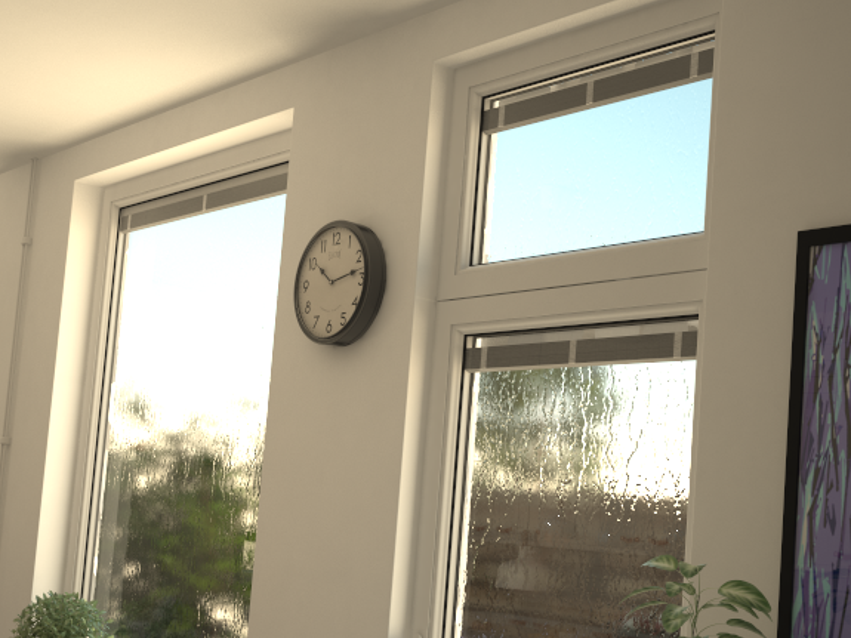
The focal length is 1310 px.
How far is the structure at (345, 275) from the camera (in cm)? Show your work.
Edge pixels: (340, 220), (340, 346)
Physical size: about 37.1 cm
Size in the image = 346 - 220 = 126 px
Depth = focal length * physical size / size in the image = 1310 * 37.1 / 126 = 385.7 cm
